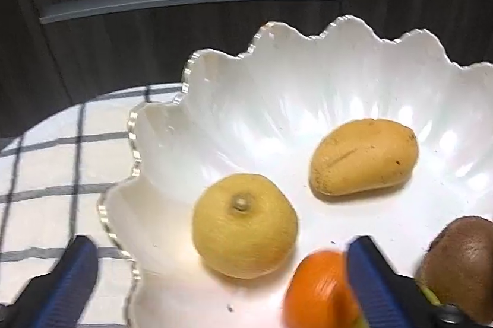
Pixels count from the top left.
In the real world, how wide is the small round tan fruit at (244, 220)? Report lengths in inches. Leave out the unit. 2.0
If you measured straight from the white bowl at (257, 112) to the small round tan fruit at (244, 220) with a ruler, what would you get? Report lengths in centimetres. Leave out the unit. 11.8
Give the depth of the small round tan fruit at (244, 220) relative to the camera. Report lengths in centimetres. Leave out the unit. 15.8
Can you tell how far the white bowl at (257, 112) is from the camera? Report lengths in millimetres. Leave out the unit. 261
